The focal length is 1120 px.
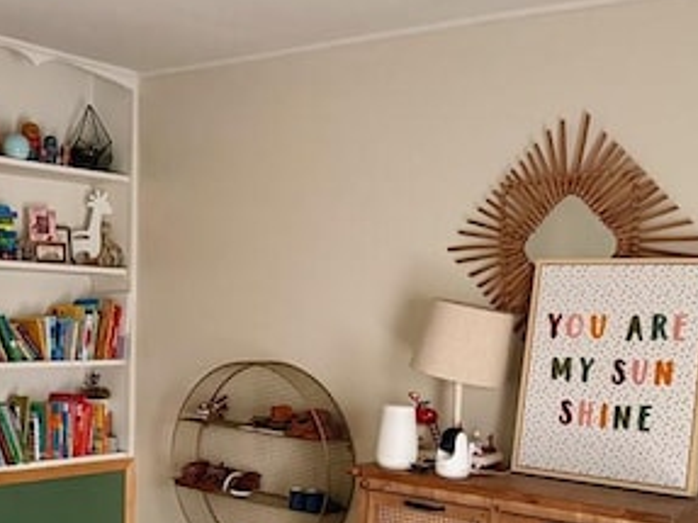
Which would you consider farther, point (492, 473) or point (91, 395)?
point (91, 395)

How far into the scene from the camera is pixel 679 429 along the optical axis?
2.82 meters

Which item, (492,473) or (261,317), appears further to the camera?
(261,317)

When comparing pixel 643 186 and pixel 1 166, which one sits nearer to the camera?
pixel 643 186

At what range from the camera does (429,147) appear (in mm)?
3402

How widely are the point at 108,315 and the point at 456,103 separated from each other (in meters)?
1.48

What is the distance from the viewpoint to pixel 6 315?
3.84m

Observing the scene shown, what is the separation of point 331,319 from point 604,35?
115 cm

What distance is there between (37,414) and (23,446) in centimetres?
12

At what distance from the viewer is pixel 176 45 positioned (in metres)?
3.63

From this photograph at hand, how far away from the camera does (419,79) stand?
3.43 metres

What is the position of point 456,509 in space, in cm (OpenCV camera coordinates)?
(27, 63, 284)

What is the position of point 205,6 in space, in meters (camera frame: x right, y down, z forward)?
(-0.40, -0.71, 3.16)

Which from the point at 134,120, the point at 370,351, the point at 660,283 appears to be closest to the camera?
the point at 660,283

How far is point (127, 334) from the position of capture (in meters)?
4.06

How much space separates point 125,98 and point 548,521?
227 centimetres

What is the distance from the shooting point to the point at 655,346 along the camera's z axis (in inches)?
114

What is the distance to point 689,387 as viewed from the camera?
2827mm

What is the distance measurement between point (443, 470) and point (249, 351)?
40.9 inches

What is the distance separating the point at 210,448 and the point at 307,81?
4.20ft

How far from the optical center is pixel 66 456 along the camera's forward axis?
380 centimetres

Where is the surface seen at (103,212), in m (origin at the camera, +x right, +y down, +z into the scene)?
(-0.88, -0.18, 3.98)

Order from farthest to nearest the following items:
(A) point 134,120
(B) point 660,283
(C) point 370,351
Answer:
1. (A) point 134,120
2. (C) point 370,351
3. (B) point 660,283
